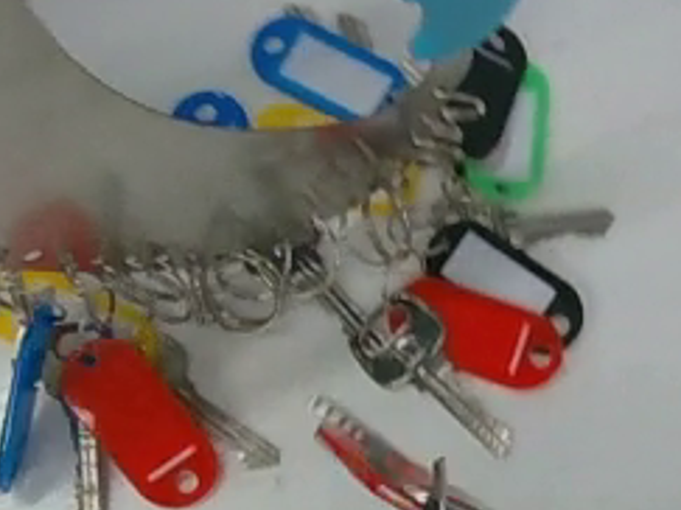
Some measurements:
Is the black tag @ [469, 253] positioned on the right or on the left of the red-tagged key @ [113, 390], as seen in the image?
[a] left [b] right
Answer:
b
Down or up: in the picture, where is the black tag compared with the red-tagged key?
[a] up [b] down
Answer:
a
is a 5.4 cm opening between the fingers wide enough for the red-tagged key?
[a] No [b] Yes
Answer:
b
